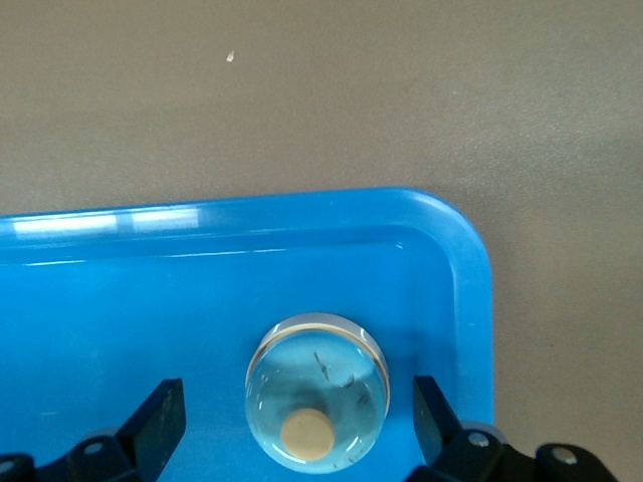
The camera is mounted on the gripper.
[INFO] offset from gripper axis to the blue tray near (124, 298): 8.5 centimetres to the left, then 3.0 centimetres up
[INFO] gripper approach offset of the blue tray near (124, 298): 2.7 centimetres
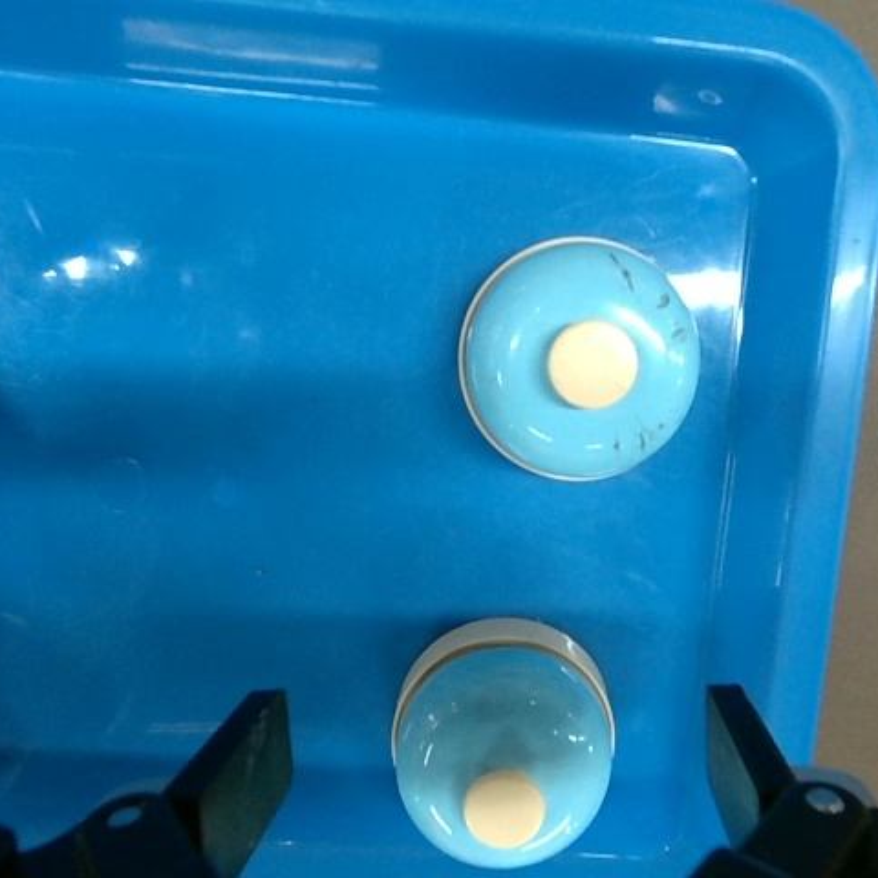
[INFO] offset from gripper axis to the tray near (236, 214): 7.2 centimetres to the left, then 11.7 centimetres up
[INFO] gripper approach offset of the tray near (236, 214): 4.2 centimetres
